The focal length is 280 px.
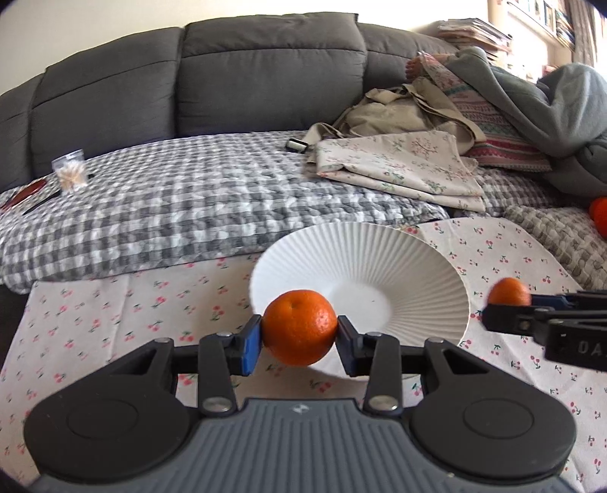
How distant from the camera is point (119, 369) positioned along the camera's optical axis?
6.9cm

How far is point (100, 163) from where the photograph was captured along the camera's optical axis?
575 millimetres

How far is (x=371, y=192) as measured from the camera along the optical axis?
1.345 ft

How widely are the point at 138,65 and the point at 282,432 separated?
3.185 ft

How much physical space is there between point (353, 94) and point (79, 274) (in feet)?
2.678

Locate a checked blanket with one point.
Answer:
[190, 212]

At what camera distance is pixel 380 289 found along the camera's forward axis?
11.86 inches

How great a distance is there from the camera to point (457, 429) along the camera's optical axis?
4.6cm

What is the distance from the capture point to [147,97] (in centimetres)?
65.0

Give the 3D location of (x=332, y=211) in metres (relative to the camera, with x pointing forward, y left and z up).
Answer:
(0.379, -0.045, 0.059)

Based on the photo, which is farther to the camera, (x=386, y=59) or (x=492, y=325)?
(x=386, y=59)

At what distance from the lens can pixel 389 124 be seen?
1.921 feet

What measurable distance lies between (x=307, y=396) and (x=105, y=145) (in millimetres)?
853

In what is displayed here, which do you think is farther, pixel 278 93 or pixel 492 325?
pixel 278 93

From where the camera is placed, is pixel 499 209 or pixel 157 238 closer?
pixel 157 238

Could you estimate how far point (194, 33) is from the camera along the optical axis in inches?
26.35

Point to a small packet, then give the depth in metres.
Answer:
(70, 175), 0.400 metres

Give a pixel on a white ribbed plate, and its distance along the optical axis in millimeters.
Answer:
[398,250], 318 millimeters

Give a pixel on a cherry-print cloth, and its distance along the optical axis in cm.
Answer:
(114,315), 26.8 cm

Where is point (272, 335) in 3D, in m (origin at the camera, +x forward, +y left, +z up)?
(0.128, 0.013, -0.038)

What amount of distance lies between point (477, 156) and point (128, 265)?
70.5 cm
